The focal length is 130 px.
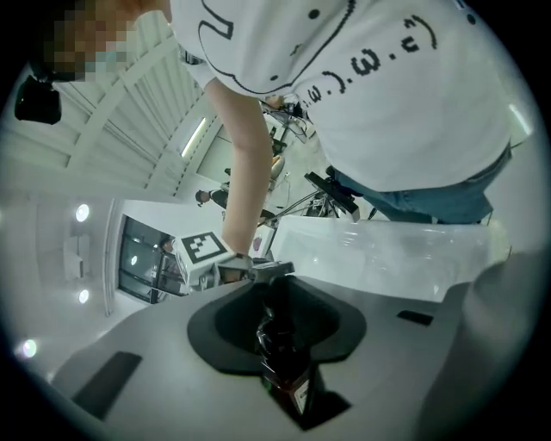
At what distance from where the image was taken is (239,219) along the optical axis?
240 millimetres

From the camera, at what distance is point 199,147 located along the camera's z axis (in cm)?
371.0

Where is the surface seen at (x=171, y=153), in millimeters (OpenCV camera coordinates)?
(-2351, -1448, 2370)

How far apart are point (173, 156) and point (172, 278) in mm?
3972

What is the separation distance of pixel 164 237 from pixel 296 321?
511.0 centimetres

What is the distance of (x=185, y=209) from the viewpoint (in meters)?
3.650

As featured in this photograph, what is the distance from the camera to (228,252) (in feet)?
0.561

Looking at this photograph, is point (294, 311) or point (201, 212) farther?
point (201, 212)

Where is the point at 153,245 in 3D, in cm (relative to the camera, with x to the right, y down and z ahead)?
(-405.8, 98.6, 340.8)

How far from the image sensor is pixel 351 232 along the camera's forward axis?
279 millimetres

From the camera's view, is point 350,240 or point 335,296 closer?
point 335,296

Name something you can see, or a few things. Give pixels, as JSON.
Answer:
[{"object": "soap dispenser", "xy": [293, 382]}]

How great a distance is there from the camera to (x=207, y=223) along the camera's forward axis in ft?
12.869

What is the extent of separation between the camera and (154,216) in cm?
322.7

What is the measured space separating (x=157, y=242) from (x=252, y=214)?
5123 mm

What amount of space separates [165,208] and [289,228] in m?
4.487

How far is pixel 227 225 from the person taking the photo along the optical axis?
0.243 metres

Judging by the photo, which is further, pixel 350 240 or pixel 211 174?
pixel 211 174
